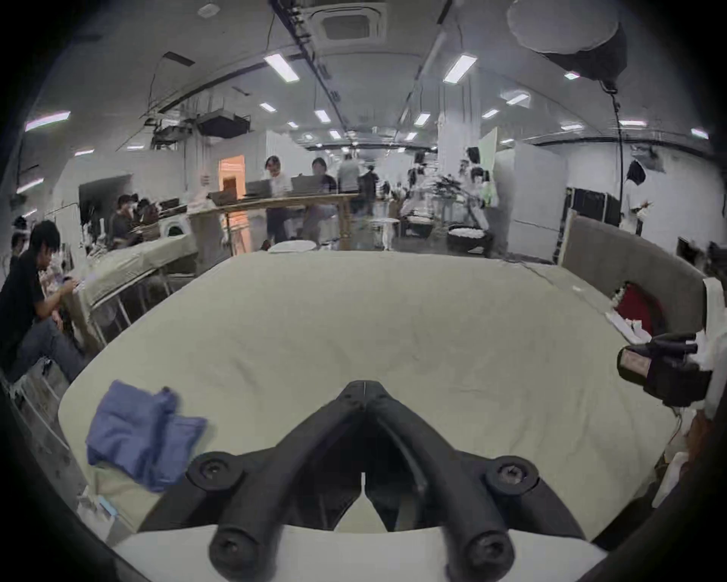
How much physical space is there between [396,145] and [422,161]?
4269mm

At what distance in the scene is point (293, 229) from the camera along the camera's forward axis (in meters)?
2.509

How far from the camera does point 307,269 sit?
2.730ft

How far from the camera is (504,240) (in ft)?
9.316

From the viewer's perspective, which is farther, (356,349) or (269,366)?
(356,349)

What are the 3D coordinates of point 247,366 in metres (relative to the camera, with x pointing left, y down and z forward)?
(0.224, 0.143, 0.360)

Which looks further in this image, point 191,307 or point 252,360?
point 191,307

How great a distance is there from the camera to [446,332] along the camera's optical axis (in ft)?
1.546

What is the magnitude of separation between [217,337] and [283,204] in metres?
1.596

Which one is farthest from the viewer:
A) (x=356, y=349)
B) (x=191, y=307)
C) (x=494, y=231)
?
(x=494, y=231)

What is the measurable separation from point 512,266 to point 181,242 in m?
2.347

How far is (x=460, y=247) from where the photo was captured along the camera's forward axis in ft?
9.193

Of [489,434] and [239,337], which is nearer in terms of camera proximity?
[489,434]

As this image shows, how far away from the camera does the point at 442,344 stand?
0.434 m

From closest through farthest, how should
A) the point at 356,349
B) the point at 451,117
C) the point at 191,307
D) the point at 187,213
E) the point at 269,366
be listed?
the point at 269,366 < the point at 356,349 < the point at 191,307 < the point at 187,213 < the point at 451,117

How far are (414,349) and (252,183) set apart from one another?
2.271 meters

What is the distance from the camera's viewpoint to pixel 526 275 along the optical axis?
82.3cm

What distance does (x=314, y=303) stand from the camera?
0.588m

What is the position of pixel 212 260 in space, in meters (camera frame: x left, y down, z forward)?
(1.802, -0.372, 2.149)

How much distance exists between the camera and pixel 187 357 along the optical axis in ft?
1.159

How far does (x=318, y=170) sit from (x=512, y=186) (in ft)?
8.936

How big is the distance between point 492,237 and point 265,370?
315.5 centimetres

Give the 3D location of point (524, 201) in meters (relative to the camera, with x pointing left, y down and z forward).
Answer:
(-2.350, -1.330, 2.409)
